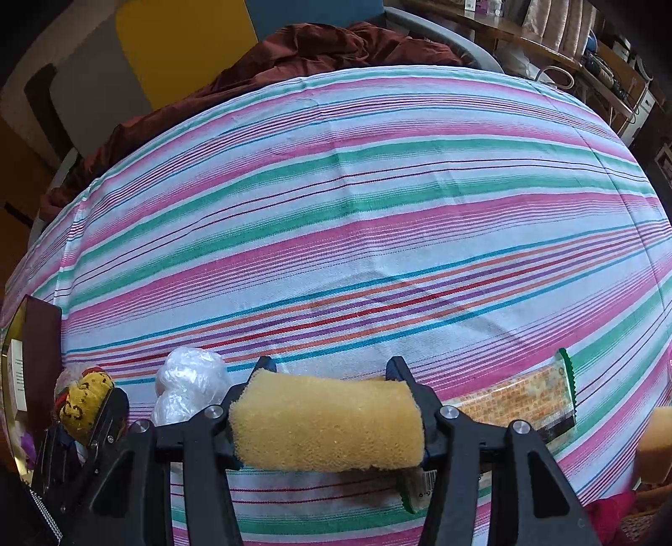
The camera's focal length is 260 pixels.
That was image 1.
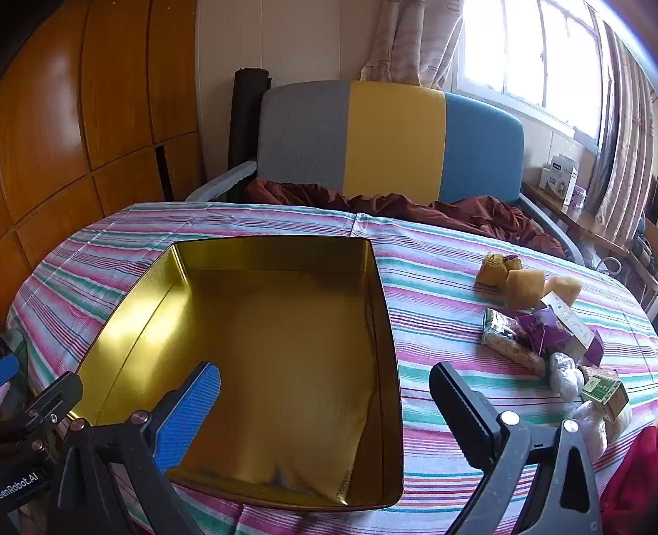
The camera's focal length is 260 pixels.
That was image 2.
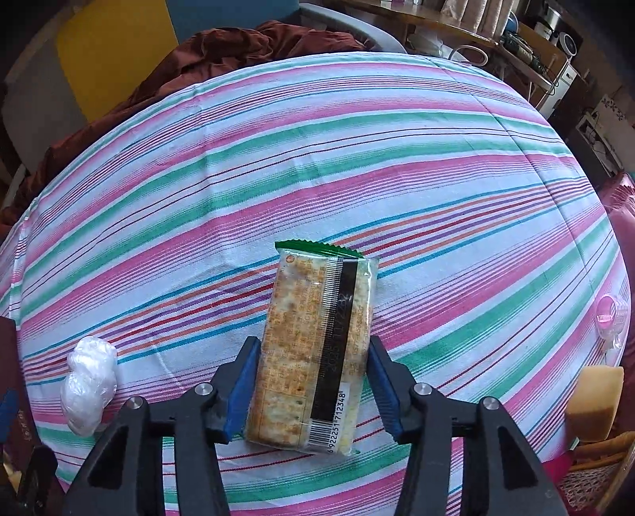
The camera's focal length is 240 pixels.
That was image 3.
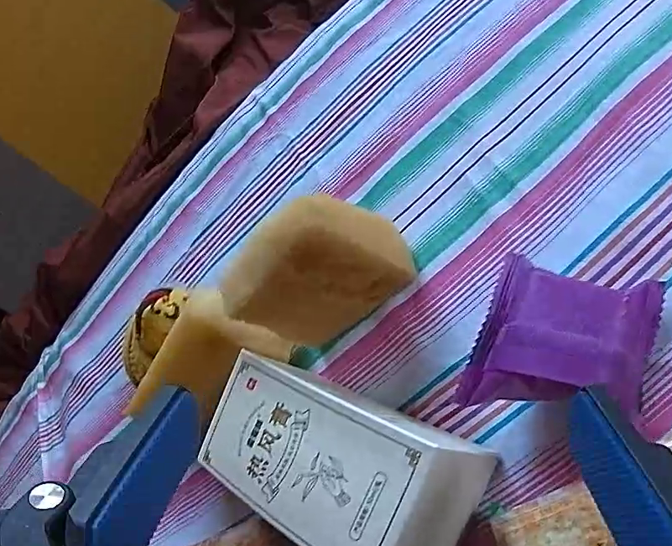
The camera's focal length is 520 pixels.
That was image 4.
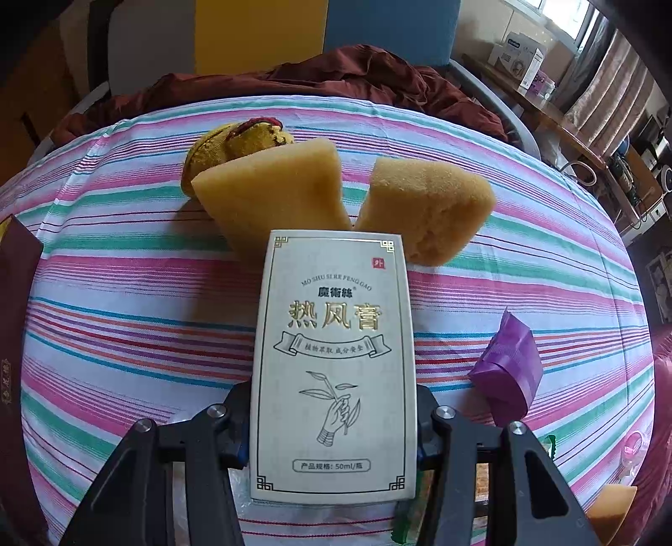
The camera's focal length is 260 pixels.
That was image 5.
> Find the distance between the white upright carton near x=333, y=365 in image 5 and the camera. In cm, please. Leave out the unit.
7.7
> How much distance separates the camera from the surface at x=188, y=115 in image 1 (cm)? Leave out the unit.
23.4
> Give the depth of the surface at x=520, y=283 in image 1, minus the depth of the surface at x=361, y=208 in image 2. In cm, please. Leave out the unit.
-39.7
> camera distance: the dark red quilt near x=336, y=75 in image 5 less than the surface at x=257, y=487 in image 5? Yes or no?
No
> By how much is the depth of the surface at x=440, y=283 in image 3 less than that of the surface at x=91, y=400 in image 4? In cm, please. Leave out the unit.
23.0
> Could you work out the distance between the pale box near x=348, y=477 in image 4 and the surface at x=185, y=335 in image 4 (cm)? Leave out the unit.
9.9
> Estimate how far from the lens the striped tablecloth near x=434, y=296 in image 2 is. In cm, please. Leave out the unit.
30.7
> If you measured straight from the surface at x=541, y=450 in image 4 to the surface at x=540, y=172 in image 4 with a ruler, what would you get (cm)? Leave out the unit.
11.3
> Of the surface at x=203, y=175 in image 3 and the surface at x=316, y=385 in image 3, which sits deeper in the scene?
surface at x=203, y=175 in image 3
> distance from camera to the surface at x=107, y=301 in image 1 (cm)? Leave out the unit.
15.9
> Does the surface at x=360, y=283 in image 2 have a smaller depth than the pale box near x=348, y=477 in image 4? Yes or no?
No
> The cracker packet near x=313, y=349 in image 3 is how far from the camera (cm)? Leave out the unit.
10.5
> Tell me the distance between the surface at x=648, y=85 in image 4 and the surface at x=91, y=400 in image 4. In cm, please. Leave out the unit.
41.1
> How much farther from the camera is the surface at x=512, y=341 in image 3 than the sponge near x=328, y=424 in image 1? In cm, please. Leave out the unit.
4.8
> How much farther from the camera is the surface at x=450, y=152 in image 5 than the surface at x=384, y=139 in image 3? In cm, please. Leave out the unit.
4.8
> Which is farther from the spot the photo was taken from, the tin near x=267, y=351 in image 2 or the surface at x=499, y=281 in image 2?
surface at x=499, y=281 in image 2
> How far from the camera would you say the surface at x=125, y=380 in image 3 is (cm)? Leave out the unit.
11.5
